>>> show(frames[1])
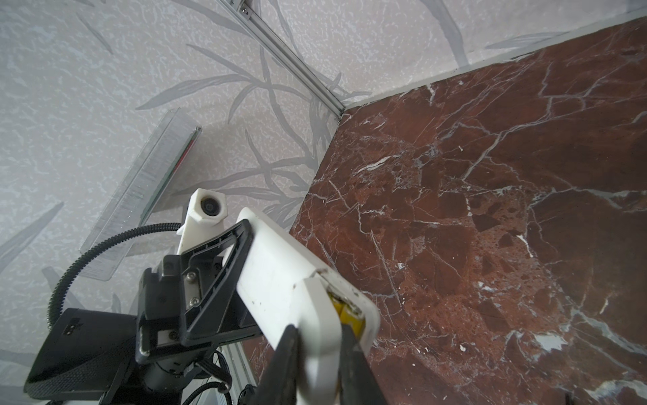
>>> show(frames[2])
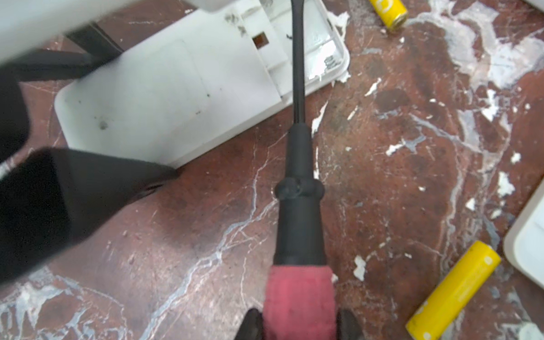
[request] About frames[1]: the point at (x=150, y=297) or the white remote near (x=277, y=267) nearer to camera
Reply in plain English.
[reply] The white remote near (x=277, y=267).
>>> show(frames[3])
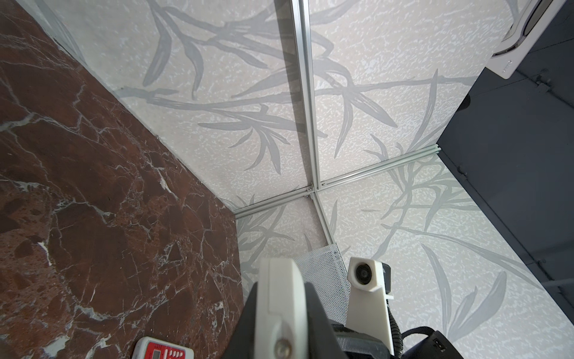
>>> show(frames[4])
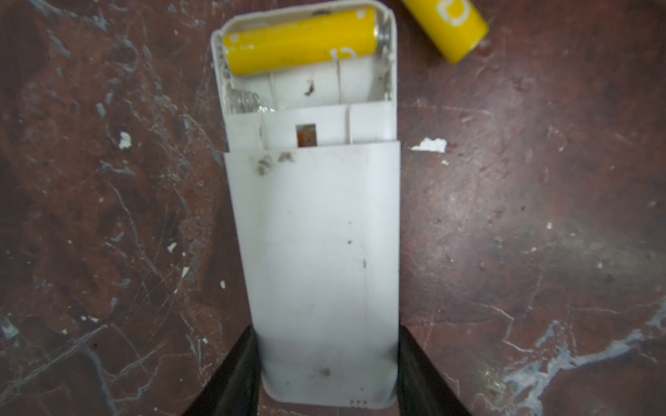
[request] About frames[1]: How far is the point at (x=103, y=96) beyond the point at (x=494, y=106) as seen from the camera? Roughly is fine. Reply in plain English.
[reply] Looks like 12 cm.
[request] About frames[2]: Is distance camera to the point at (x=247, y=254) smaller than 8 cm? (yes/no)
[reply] no
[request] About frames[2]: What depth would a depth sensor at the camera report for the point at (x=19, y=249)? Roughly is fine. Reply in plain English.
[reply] Maybe 8 cm.
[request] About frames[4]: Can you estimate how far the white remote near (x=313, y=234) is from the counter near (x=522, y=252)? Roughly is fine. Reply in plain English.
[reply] About 8 cm, straight-line.
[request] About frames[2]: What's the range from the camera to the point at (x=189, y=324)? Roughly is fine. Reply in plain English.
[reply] Maybe 14 cm.
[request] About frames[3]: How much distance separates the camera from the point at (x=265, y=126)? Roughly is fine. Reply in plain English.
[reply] Its depth is about 60 cm.
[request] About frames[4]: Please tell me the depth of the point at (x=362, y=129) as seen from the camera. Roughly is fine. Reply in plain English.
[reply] Approximately 7 cm.
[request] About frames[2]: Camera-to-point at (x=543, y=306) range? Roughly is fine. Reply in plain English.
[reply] Close to 12 cm.
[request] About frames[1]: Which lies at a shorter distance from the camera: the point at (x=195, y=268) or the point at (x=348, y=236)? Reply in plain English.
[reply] The point at (x=195, y=268), I think.
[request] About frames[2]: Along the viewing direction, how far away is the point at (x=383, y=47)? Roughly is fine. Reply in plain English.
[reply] Its depth is about 14 cm.
